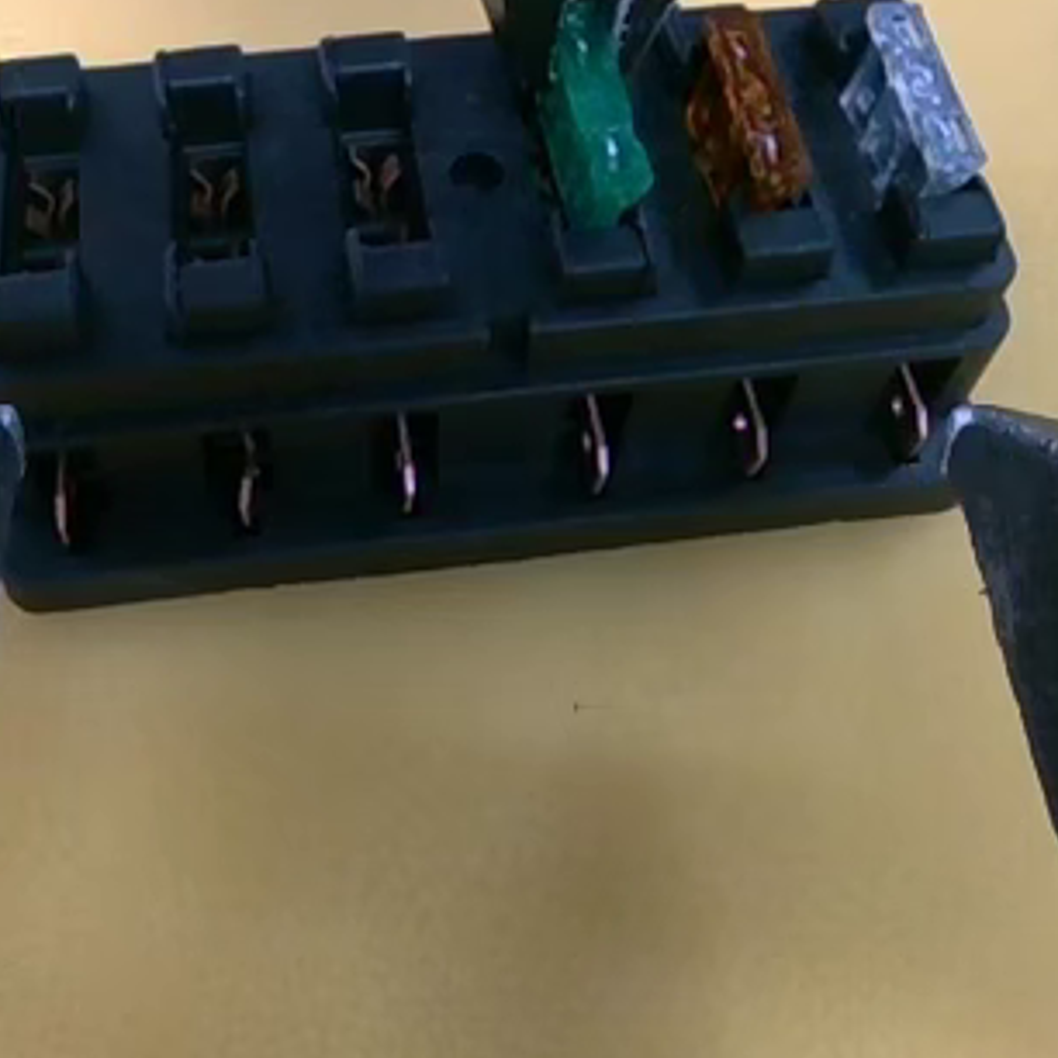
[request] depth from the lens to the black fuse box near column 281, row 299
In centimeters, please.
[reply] It's about 12.8 cm away.
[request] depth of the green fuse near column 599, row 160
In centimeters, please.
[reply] It's about 12.4 cm away.
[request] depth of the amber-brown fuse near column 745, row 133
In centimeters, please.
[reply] It's about 12.9 cm away.
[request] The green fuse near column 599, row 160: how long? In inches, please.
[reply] I'd say 0.7 in.
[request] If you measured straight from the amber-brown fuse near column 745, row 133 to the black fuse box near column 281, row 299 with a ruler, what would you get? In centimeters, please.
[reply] Estimated: 4.7 cm.
